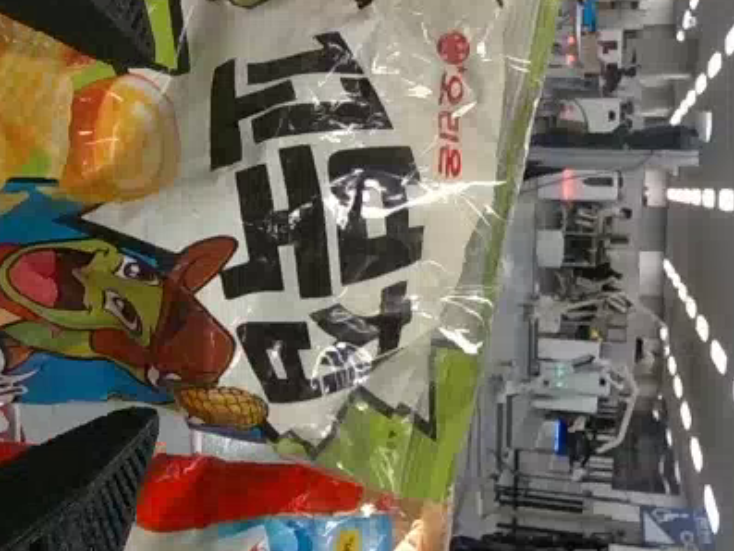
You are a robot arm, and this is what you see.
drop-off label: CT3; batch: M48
1. Estimate the camera's range to the Gkobukchip seen at [304, 200]. (Unit: m)
Approximately 0.197 m.
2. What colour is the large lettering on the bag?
The large lettering is black.
3. Quick sanity check: the spot at pixel [269, 36] more than 0.1 m out from the camera? Yes or no?
Yes.
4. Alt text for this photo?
A sideways view of a shiny snack bag with Korean lettering and a cartoon turtle, with gym-like equipment behind it.
5. Checking: how far is the spot at pixel [450, 219] from my camera right now, in m?
Approximately 0.208 m.
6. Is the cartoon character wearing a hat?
Yes, it is.
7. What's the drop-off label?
The drop-off label is CT3.
